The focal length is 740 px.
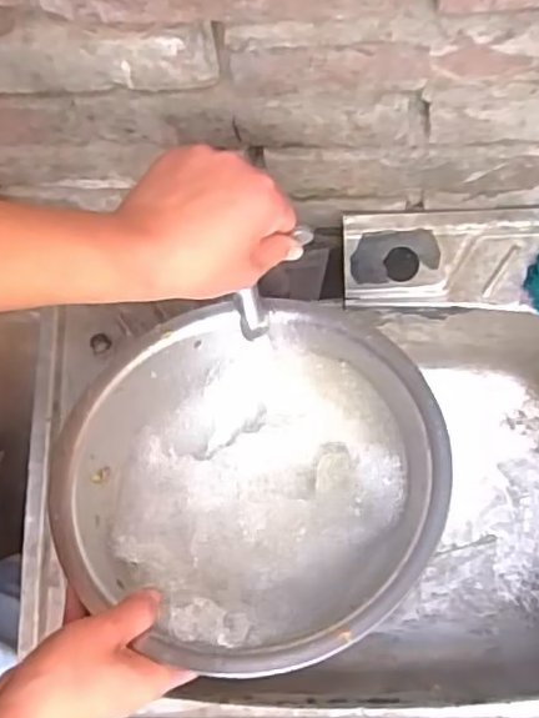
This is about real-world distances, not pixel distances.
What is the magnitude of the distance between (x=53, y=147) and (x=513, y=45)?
0.365 metres

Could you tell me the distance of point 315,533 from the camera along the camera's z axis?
531mm

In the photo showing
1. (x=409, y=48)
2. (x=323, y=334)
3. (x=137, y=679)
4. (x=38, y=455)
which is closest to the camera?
(x=137, y=679)

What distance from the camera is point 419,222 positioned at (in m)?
0.632

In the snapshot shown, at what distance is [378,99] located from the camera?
50.2 cm

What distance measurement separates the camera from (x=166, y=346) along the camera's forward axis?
560 millimetres

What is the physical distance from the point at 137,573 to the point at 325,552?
5.20 inches

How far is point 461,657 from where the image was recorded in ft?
2.144

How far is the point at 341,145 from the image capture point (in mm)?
560

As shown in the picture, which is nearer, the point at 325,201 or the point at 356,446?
the point at 356,446

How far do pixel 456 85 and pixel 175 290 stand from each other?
0.758 ft

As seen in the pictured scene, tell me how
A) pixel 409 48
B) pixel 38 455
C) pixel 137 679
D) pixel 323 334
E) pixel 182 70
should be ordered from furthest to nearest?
pixel 38 455
pixel 323 334
pixel 182 70
pixel 409 48
pixel 137 679

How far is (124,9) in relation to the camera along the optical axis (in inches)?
17.62

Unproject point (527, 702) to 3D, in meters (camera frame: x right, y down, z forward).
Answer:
(0.194, 0.258, 0.529)

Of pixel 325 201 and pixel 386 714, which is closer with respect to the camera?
pixel 386 714

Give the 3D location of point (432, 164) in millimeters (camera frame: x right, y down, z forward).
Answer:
(127, -151, 575)

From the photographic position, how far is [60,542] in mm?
477

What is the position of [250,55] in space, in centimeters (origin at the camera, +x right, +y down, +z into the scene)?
(-1.1, -18.7, 46.8)

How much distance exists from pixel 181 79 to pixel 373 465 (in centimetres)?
29.7

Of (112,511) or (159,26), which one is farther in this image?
(112,511)

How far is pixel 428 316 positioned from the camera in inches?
25.22

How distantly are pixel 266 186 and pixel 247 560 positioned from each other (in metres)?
0.266

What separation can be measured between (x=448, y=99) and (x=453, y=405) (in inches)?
13.20
